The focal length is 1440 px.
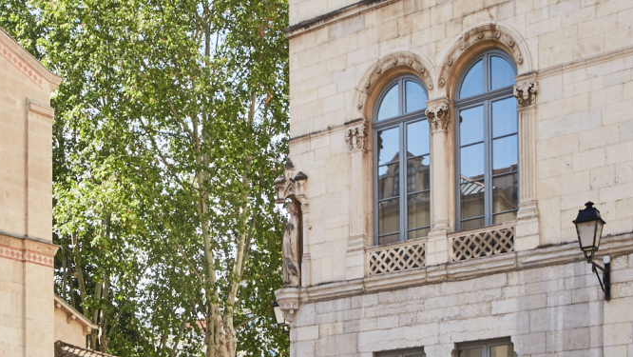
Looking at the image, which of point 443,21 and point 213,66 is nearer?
point 443,21

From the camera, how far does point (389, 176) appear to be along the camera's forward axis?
18582 mm

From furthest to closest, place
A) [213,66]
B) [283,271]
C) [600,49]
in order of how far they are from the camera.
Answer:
[213,66], [283,271], [600,49]

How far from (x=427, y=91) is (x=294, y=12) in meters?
2.82

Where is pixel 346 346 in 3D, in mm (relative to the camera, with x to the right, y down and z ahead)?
(371, 2132, 18739)

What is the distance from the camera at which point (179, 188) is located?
32.9 m

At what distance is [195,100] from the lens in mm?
32900

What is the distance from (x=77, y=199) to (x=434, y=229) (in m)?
16.5

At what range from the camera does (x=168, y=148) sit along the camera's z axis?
3382cm

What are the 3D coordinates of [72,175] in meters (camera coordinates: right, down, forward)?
(-6.56, -0.06, 38.60)

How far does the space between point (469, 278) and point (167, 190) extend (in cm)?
1647

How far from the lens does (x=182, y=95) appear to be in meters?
33.1

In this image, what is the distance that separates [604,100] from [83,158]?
2113cm

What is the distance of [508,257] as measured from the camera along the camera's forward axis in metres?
17.0

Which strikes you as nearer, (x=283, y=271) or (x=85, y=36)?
(x=283, y=271)

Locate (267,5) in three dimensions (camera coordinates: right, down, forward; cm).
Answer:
(-112, -397, 3302)

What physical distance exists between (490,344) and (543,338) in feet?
2.68

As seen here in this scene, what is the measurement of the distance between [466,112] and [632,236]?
289 cm

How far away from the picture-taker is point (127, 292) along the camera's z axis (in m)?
35.1

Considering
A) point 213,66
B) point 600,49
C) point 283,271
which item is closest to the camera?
point 600,49

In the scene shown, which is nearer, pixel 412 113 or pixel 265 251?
pixel 412 113

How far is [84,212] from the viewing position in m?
33.4

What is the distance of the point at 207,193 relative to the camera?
32810mm
